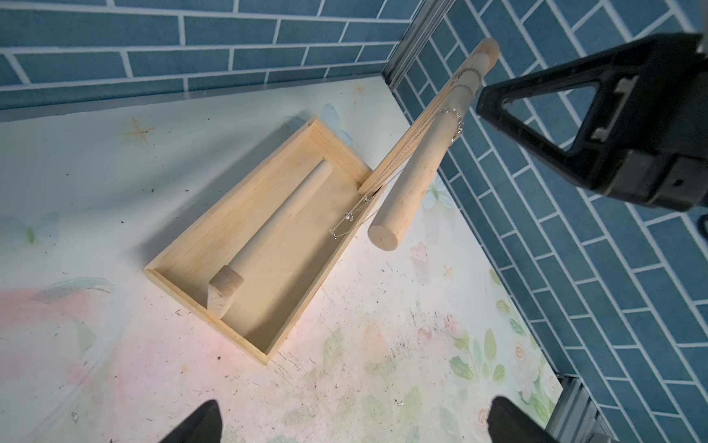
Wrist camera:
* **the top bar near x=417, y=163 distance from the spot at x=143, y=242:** 30.5 centimetres
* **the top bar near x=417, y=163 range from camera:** 17.0 centimetres
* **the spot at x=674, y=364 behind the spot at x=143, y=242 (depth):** 12.5 centimetres
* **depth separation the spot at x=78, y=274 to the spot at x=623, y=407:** 23.3 centimetres
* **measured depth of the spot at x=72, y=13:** 27.2 centimetres
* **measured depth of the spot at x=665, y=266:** 40.0 centimetres
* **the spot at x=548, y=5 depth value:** 42.4 centimetres
